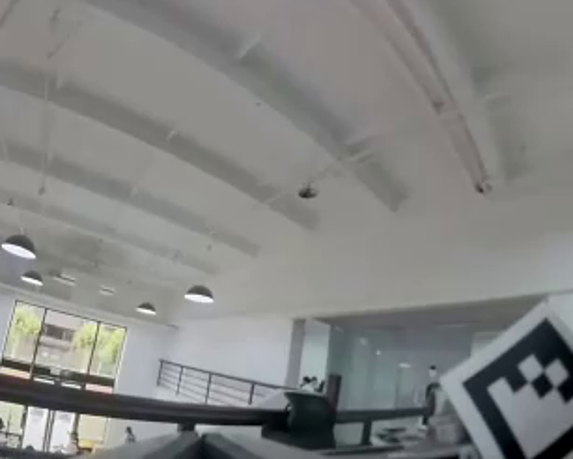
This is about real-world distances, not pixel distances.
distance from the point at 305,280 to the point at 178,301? 326cm
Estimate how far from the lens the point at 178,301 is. 622cm
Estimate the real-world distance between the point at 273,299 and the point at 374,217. 221cm
